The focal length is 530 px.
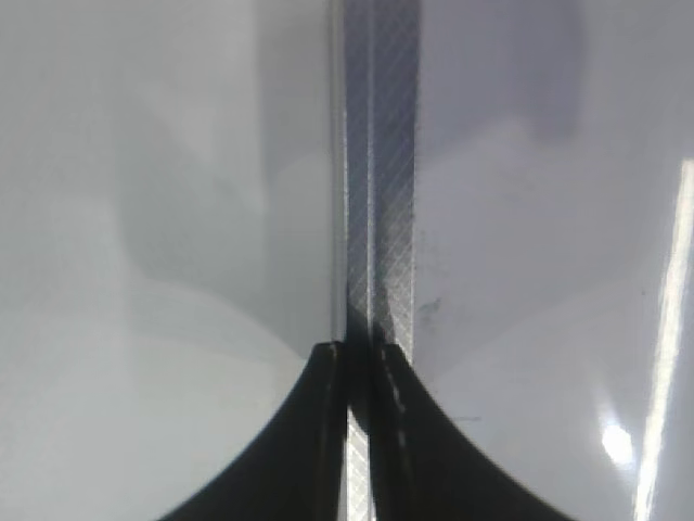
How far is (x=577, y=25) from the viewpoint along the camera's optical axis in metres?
0.125

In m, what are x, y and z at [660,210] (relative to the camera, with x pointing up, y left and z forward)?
(0.008, -0.081, 0.139)

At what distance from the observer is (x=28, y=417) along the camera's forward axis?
0.130 meters

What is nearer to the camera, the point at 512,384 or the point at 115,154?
the point at 115,154

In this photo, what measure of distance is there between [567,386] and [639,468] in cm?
3.8

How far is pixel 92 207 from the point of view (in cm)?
12.1

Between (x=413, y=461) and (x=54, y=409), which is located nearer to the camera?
(x=413, y=461)

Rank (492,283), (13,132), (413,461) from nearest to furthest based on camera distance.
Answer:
1. (413,461)
2. (13,132)
3. (492,283)

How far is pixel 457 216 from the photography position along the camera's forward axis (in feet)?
0.434

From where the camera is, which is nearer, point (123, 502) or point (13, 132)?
point (13, 132)

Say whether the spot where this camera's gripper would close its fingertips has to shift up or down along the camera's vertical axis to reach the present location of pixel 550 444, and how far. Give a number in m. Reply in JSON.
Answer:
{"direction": "down", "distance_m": 0.025}

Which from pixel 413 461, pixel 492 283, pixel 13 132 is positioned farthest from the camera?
pixel 492 283

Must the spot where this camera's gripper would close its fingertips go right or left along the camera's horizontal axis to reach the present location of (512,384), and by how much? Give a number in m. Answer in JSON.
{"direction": "right", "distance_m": 0.043}

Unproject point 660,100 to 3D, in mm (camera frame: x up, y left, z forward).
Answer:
(35, -77, 132)

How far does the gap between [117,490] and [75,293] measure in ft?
0.175

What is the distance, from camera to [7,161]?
0.116 metres

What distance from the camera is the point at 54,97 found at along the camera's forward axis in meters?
0.115

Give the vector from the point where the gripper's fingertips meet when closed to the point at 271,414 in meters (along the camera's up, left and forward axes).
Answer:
(-0.013, 0.022, 0.020)

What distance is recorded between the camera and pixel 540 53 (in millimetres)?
126

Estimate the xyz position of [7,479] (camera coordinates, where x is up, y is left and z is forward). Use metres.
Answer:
(-0.058, 0.084, 0.132)

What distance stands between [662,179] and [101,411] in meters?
0.152

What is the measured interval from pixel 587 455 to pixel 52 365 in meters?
0.145

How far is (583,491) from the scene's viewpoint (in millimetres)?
157

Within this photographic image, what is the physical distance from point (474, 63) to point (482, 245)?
0.144 ft

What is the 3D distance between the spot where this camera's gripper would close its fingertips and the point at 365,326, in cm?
1.6

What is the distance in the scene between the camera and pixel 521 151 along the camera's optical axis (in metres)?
0.130

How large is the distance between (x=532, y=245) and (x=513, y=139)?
2.8 cm
